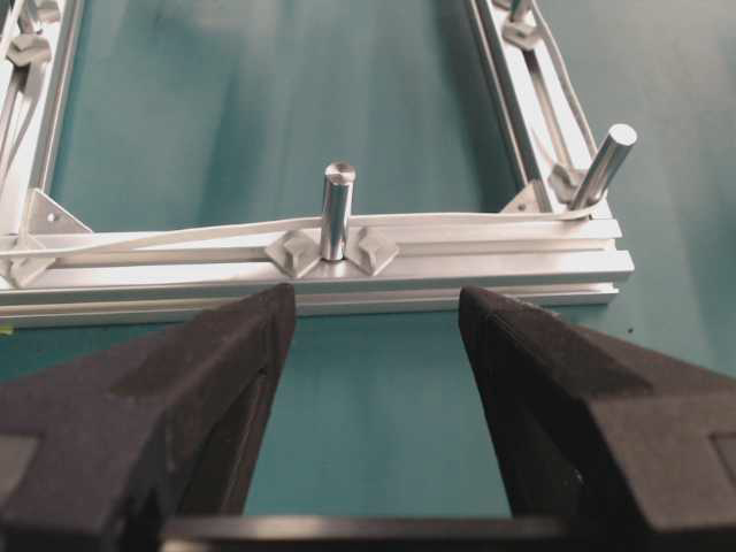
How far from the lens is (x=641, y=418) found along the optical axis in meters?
0.078

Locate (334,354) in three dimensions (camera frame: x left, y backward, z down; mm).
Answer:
(9, -328, 37)

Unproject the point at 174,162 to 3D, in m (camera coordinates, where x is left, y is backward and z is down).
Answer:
(0.095, -0.383, -0.057)

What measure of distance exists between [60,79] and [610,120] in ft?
1.028

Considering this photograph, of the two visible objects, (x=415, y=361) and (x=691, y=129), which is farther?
(x=691, y=129)

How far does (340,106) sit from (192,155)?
9.0 cm

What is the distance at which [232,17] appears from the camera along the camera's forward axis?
0.455 m

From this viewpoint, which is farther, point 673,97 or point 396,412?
point 673,97

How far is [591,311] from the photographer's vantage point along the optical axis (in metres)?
0.355

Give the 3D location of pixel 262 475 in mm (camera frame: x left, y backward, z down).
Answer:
(37, -295, 82)

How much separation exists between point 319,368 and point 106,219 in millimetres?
131

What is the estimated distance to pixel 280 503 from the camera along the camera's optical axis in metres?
0.289

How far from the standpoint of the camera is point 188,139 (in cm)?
39.3

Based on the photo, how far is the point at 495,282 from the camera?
13.18 inches

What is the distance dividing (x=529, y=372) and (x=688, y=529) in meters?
0.040

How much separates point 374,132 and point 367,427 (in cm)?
17.5

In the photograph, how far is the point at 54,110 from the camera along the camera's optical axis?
0.379 meters

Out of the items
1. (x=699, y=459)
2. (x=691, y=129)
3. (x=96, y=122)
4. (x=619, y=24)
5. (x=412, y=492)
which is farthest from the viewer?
(x=619, y=24)

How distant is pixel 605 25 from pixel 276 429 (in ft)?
1.164

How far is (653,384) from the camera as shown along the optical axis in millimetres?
85

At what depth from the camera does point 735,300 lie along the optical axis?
368 millimetres

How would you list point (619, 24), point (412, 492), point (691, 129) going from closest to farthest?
point (412, 492) < point (691, 129) < point (619, 24)
